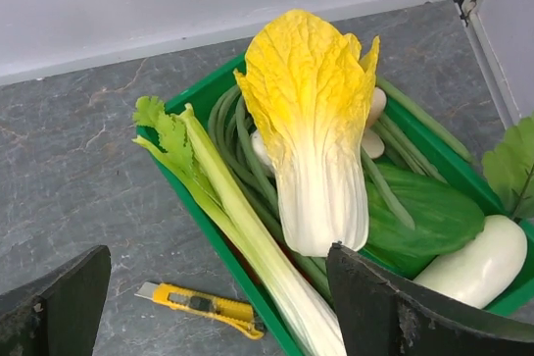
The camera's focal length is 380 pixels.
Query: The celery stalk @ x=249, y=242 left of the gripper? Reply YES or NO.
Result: NO
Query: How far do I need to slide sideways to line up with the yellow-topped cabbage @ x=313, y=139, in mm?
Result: 80 right
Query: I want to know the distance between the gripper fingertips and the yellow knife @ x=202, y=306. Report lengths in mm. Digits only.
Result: 275
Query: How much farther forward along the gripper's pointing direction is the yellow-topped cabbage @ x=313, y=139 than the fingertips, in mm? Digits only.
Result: 167
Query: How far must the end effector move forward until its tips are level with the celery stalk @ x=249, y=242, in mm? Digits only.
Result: 122
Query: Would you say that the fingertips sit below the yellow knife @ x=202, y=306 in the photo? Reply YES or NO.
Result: NO
